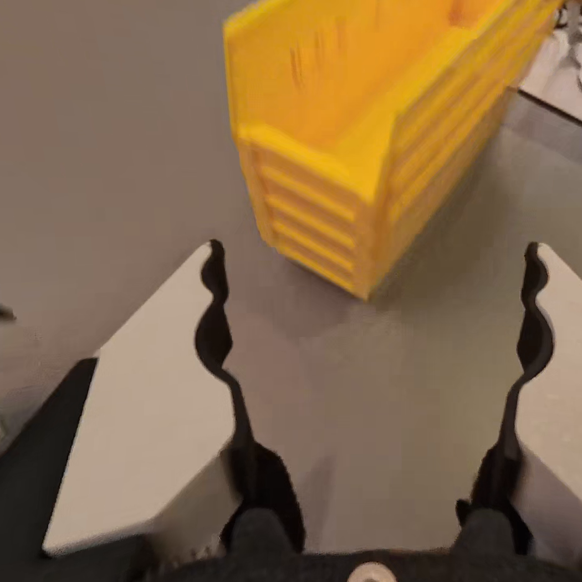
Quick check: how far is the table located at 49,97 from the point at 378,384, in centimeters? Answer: approx. 45cm
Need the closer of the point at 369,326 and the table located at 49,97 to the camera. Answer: the point at 369,326
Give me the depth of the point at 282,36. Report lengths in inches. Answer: approx. 10in
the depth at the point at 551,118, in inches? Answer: approx. 17in
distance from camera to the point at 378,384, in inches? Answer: approx. 12in
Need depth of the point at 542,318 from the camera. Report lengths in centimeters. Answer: approx. 9cm
